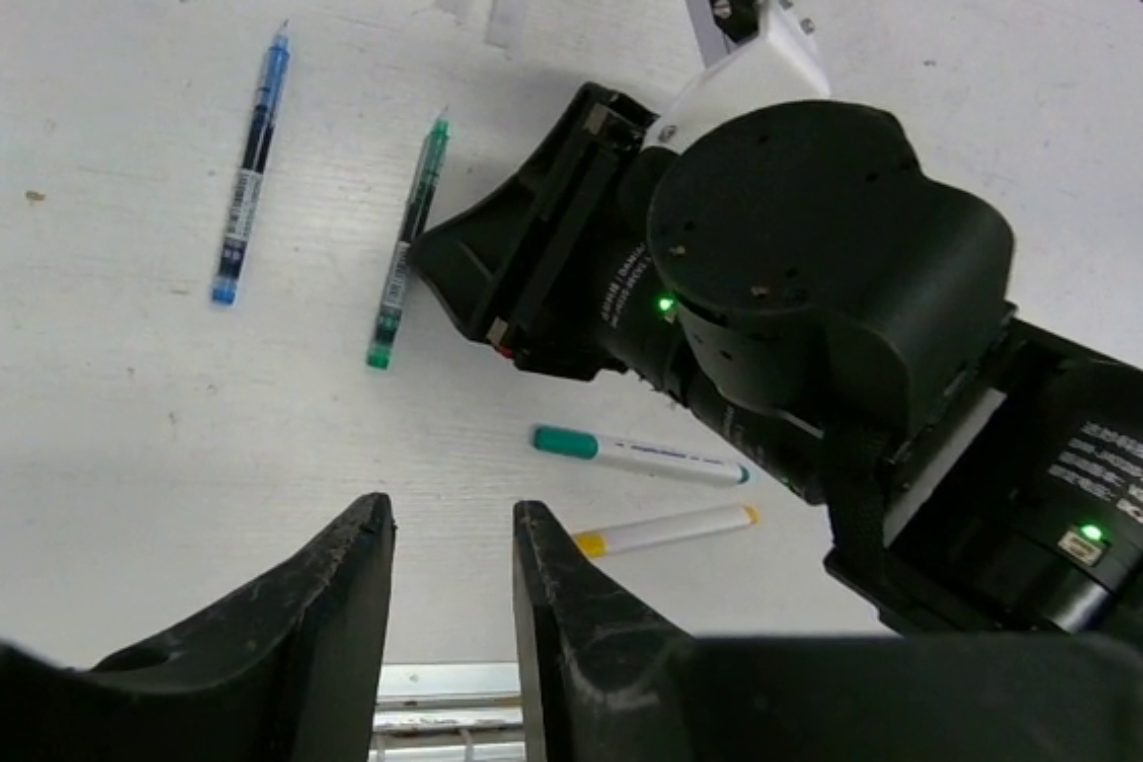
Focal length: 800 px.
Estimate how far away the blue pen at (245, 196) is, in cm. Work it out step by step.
Actual size: about 12.3 cm
Opposite edges: (222, 302), (284, 23)
Apparent size = sqrt((284 - 222)^2 + (302 - 23)^2) = 286 px
Distance = focal length * actual size / apparent size = 800 * 12.3 / 286 = 34.4 cm
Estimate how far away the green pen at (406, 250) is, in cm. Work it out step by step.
Actual size: about 12.0 cm
Opposite edges: (375, 368), (443, 113)
Apparent size = sqrt((443 - 375)^2 + (368 - 113)^2) = 264 px
Distance = focal length * actual size / apparent size = 800 * 12.0 / 264 = 36.4 cm
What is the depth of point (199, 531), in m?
0.366
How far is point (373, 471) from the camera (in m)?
0.384
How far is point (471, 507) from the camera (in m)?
0.400
